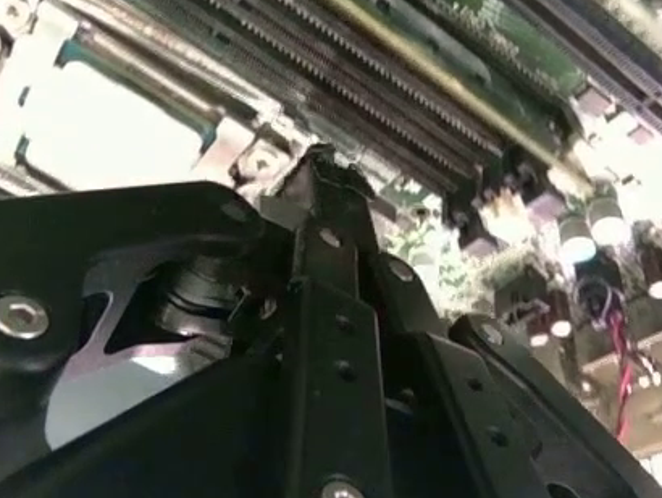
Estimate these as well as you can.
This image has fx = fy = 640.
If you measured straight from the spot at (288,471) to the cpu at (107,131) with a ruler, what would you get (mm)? Approx. 122 millimetres
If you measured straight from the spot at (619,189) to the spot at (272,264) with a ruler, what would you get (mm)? Approx. 96 millimetres
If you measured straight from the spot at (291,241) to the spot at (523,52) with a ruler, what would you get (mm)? Approx. 66 millimetres
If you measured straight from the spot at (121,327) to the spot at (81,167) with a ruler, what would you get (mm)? Approx. 85 millimetres
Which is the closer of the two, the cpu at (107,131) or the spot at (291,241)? The spot at (291,241)
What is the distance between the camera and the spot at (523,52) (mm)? Approx. 140 millimetres
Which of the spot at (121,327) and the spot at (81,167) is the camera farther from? The spot at (81,167)
